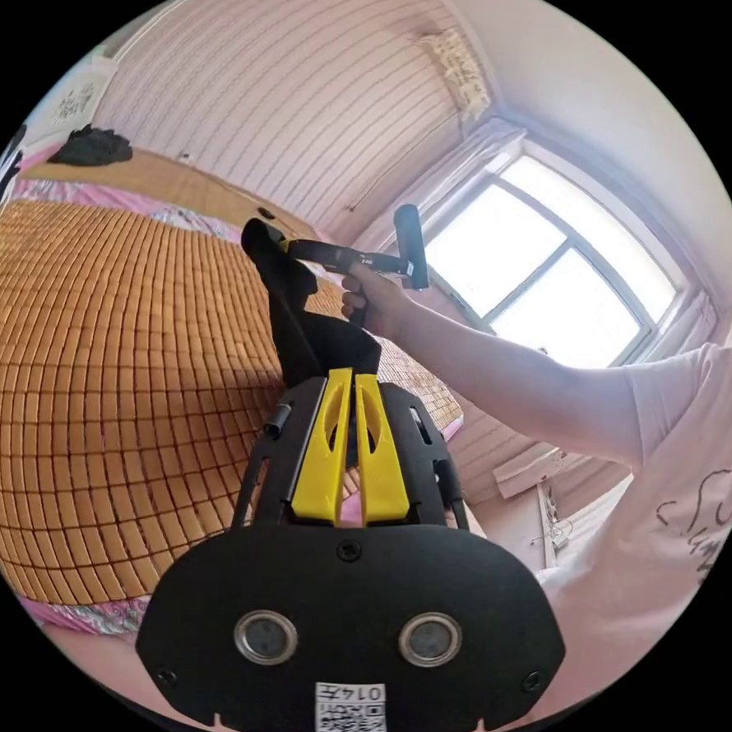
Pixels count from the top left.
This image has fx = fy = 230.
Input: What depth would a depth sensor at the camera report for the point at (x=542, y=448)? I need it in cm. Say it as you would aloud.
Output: One hundred forty-five centimetres
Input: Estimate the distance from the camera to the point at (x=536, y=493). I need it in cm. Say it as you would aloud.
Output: One hundred thirty-three centimetres
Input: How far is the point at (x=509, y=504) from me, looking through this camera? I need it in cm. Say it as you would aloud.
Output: One hundred forty-seven centimetres
